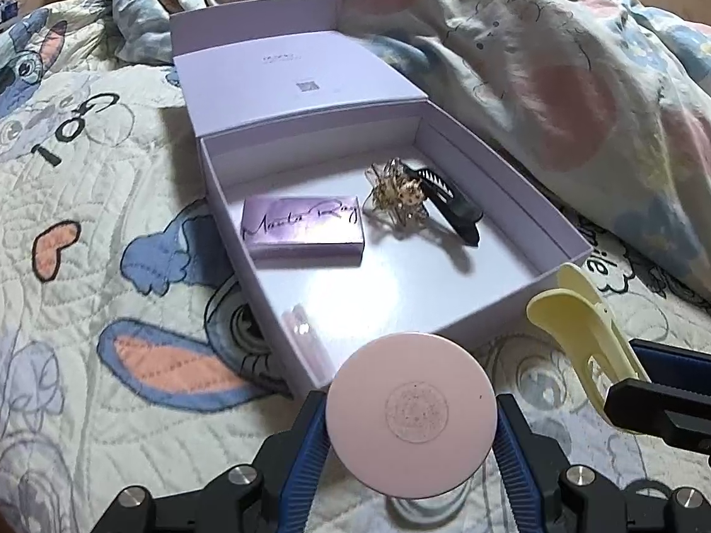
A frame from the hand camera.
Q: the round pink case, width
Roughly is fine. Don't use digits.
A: Five centimetres
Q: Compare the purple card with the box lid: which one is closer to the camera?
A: The purple card
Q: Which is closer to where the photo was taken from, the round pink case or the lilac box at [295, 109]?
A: The round pink case
